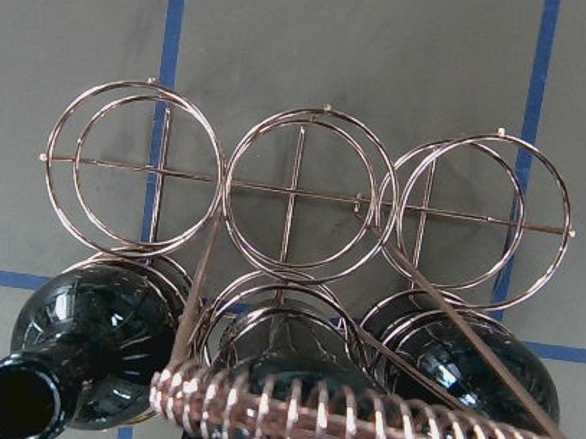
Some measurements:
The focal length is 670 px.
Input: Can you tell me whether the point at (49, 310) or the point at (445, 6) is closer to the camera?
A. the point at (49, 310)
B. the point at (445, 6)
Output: A. the point at (49, 310)
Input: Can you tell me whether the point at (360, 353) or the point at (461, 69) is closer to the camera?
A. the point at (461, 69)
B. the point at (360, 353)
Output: B. the point at (360, 353)
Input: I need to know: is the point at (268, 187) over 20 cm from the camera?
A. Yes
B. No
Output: A. Yes
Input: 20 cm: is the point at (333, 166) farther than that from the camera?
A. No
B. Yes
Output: B. Yes
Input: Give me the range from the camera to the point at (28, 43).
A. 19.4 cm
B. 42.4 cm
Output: B. 42.4 cm
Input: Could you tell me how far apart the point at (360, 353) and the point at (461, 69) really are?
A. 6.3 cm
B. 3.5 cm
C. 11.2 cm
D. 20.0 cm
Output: D. 20.0 cm
